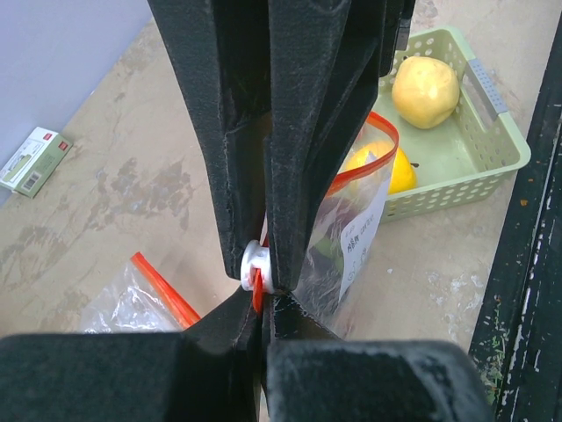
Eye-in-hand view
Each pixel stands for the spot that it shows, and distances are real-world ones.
1. Please compute the straight-line distance between pixel (115, 258) and pixel (484, 223).
0.472 m
2. Is pixel (156, 221) further back in the scene than pixel (484, 223)? True or false?
True
3. From where this photo was taken, how far away is pixel (133, 127)?
0.569 m
4. Which is farther away in this picture, pixel (446, 90) or pixel (115, 258)?
Pixel (115, 258)
5. Give me the range from the camera to pixel (7, 182).
0.526 m
